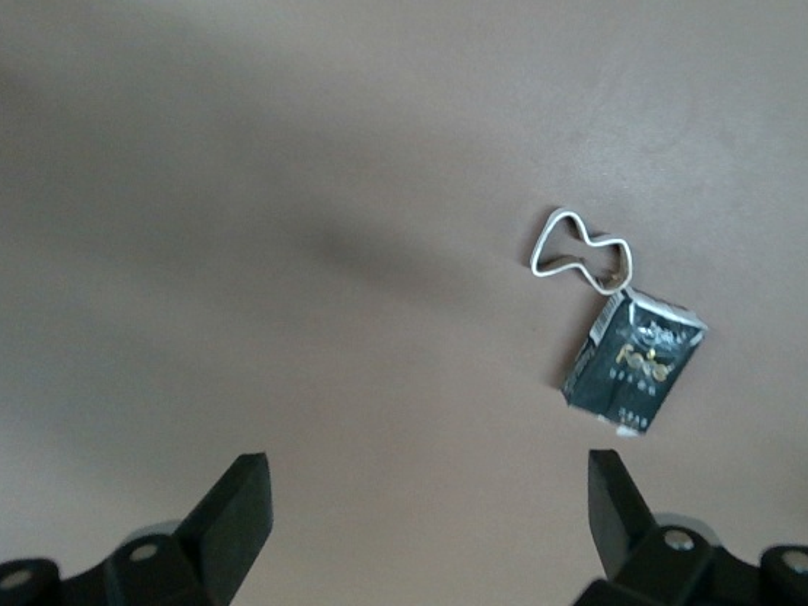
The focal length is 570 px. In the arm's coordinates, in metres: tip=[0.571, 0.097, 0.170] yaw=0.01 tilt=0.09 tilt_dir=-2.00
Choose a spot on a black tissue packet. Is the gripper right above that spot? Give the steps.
Black tissue packet: at (642, 340)
Going straight down, the gripper lands at: (455, 305)
Error right in the picture ≈ 0.103 m
Error up in the picture ≈ -0.014 m
Picture right, in the arm's axes = (cos(yaw), sin(yaw)) = (cos(0.01), sin(0.01)) = (1.000, 0.010)
Picture up, in the arm's axes = (-sin(yaw), cos(yaw)) = (-0.010, 1.000)
Move = error right × picture right + error up × picture up = 0.103 × (1.000, 0.010) + (-0.014) × (-0.010, 1.000) = (0.103, -0.013) m
Target = tip + move = (0.571, 0.097) + (0.103, -0.013) = (0.674, 0.084) m
Length of the move = √(0.103² + (-0.013)²) = 0.104 m
Lined up (within 0.02 m)? 0.104 ≥ 0.02, so no
